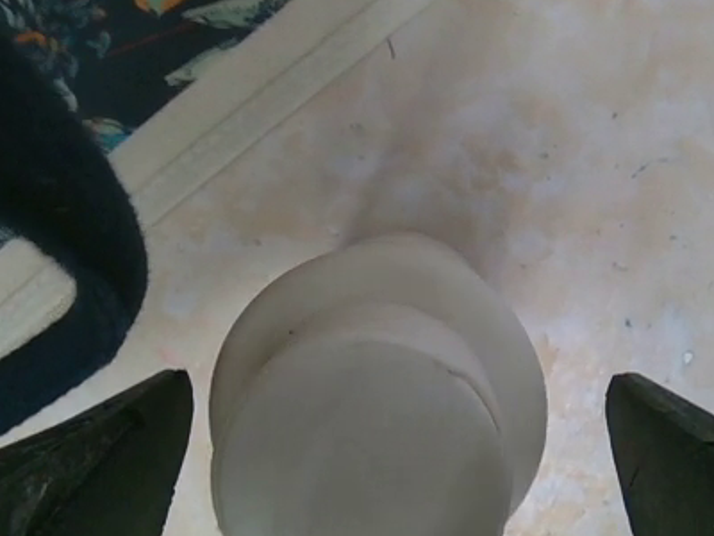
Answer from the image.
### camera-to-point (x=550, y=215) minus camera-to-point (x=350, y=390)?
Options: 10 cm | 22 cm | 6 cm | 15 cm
15 cm

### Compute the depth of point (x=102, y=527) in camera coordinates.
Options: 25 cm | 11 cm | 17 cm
11 cm

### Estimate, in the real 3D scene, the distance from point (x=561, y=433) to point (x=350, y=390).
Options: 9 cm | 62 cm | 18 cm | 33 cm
18 cm

